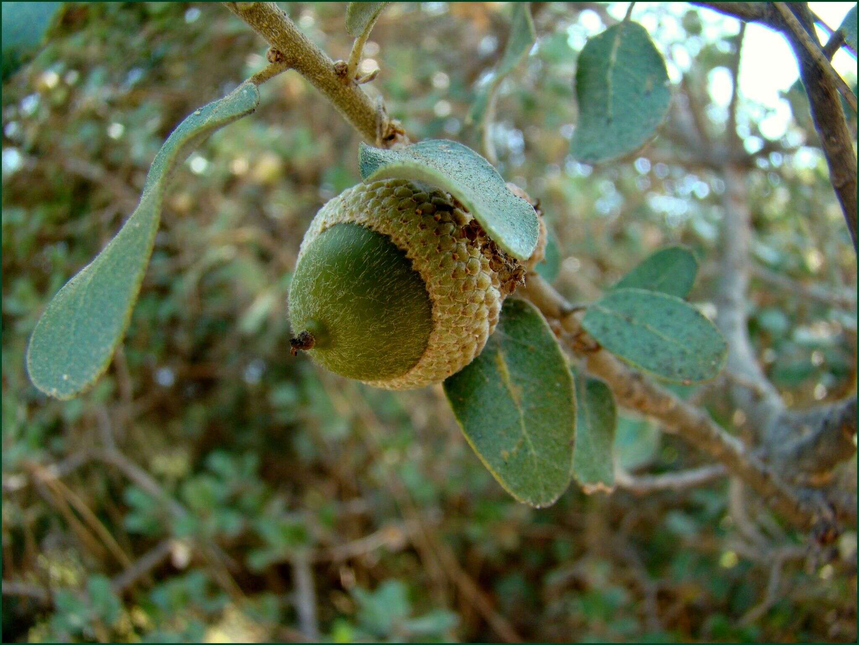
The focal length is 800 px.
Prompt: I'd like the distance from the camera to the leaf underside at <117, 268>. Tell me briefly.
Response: It's about 6.2 cm away.

